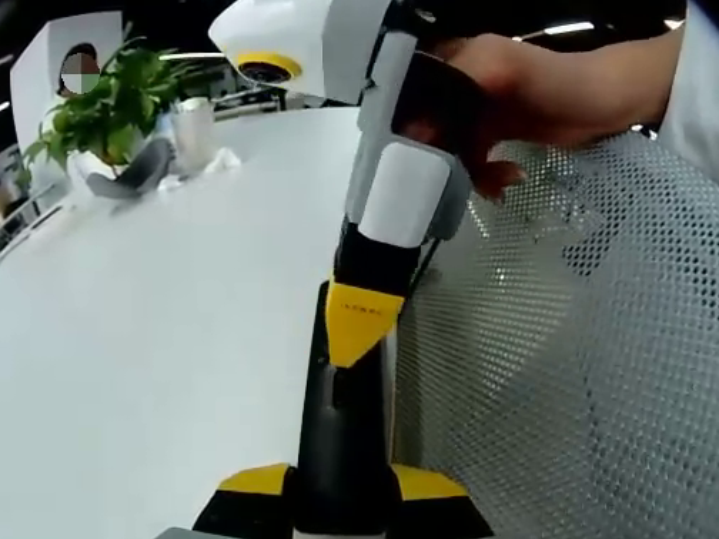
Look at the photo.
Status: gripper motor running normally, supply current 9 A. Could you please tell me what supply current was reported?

The reported supply current is 9 A.

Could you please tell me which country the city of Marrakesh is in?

Morocco

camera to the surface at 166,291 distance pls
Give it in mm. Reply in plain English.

The camera is 210 millimeters from the surface at 166,291.

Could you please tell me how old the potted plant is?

I'm sorry, but I can't tell the plant's age from a photo.

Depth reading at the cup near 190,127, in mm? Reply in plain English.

Roughly 426 millimeters from the viewpoint.

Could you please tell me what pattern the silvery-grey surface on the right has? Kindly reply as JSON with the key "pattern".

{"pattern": "mesh of small holes"}

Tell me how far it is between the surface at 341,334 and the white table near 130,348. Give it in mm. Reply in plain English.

They're about 164 millimeters apart.

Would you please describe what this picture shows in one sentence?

A person's hand holds a white and black device with a yellow tip against a long black object, beside a white table with a leafy green plant on it and a grey perforated surface on the right.

